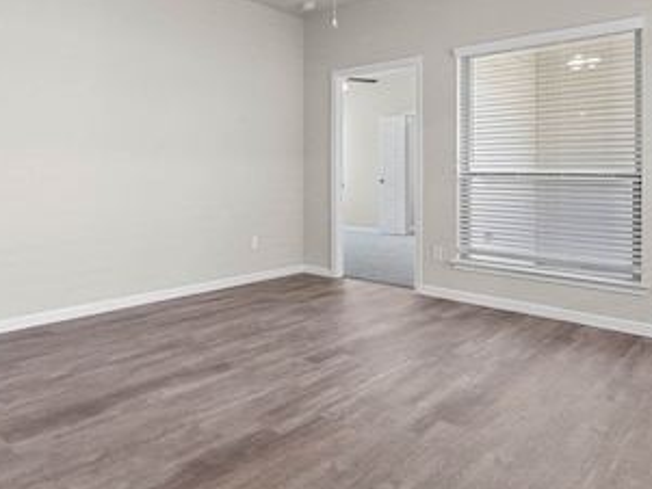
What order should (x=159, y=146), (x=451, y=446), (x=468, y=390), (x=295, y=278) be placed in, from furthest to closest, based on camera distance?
(x=295, y=278) > (x=159, y=146) > (x=468, y=390) > (x=451, y=446)

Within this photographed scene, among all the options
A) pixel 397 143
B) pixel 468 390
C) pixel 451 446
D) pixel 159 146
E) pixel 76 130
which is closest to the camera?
pixel 451 446

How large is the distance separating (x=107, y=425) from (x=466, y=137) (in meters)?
3.89

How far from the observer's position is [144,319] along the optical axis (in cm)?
393

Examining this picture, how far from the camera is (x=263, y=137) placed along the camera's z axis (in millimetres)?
5433

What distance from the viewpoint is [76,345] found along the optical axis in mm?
3260

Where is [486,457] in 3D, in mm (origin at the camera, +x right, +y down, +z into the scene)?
(593, 834, 2400)

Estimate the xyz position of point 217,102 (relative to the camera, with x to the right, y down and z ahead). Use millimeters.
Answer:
(-1104, -1423, 4852)

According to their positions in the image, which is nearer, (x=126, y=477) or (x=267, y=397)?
(x=126, y=477)

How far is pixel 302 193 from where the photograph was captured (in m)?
6.01

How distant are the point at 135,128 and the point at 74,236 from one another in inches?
42.0

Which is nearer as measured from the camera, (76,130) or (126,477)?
(126,477)

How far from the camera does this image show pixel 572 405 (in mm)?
2991

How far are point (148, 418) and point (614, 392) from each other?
2.42 m

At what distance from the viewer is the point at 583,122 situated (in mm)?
4443

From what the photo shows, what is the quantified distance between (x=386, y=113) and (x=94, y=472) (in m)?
8.63

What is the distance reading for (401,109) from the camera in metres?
9.53

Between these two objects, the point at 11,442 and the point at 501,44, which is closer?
the point at 11,442

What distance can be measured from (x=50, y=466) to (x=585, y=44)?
4.57 meters

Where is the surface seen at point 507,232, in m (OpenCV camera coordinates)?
(1.46, -0.15, 4.86)

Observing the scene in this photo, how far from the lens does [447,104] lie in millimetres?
4901

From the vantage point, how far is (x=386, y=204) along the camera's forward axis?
9679 millimetres

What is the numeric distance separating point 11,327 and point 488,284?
154 inches
